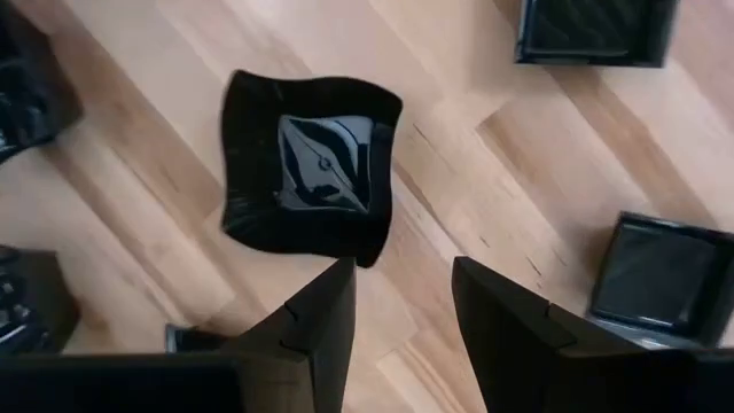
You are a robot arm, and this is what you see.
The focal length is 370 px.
What lateral offset separates the square black plate @ (577, 32) from the gripper's fingertips in inches? Just the number. Positive means left.
Answer: -3.2
by how far is the glossy black mini plate @ (306, 127) above or below the gripper axis in the wrist cam image
I need it in inches. Just the number. Count up as positive.
Answer: 0.9
Looking at this frame, should the TCP go left to align with the glossy black mini plate @ (306, 127)?
Answer: Yes
Advance the TCP 1.9 inches along its approach direction: would it remain short of the glossy black mini plate @ (306, 127)?
Answer: Yes
Looking down the gripper's axis, how far ahead of the tips is the square black plate @ (577, 32) in inches? Just the number.
Answer: 3.4
